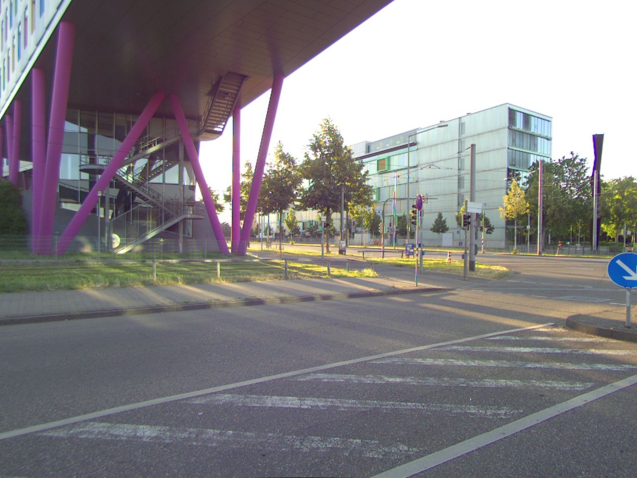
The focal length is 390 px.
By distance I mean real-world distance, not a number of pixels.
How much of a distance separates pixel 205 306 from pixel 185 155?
95.1 ft

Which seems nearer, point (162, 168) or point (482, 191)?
point (162, 168)

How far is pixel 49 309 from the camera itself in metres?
7.77

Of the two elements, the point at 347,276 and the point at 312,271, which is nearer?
the point at 347,276

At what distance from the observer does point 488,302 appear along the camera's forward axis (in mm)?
10393

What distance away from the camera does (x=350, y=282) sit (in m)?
13.8

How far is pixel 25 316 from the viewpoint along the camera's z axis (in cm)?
734

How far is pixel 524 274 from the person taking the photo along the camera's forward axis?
62.1ft

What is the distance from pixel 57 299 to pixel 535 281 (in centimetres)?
1644

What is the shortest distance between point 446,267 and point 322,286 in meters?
11.1

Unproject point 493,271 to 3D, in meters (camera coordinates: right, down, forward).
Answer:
(8.59, 1.51, 19.55)

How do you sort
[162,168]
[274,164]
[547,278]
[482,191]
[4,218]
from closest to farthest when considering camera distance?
[547,278] → [4,218] → [162,168] → [274,164] → [482,191]

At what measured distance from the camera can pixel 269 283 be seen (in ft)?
41.6

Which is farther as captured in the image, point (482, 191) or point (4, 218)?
point (482, 191)

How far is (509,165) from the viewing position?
76140 mm

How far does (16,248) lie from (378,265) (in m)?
22.9

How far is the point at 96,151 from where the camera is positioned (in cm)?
3285

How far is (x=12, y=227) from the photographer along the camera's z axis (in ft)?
92.6

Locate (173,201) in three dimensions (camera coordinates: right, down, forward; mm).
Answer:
(-13161, -3224, 35027)

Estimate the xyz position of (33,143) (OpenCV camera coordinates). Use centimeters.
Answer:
(-1855, -599, 2493)

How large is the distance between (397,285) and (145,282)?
8.17m

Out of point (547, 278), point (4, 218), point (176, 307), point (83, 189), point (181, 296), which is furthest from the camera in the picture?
point (83, 189)

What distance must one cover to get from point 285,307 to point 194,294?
2.64m
